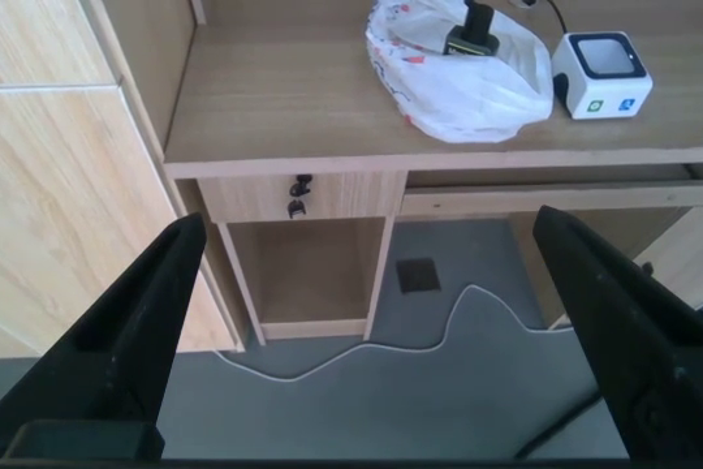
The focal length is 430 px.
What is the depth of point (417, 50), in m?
0.542
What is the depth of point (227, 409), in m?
1.028
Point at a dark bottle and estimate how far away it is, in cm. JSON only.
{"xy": [475, 30], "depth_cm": 52.6}
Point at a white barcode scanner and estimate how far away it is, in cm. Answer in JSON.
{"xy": [609, 72], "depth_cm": 57.8}
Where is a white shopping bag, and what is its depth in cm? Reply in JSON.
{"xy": [434, 106], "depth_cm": 54.4}
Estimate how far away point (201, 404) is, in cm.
103.1
